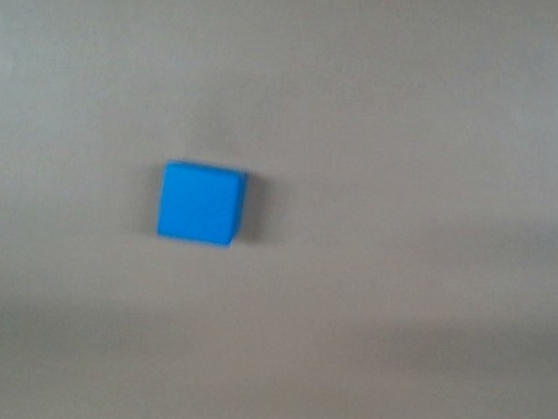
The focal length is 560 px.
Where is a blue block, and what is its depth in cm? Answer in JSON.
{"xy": [202, 195], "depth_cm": 36.2}
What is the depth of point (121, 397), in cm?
44.3
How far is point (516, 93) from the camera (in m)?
0.400
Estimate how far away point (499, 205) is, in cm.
41.6
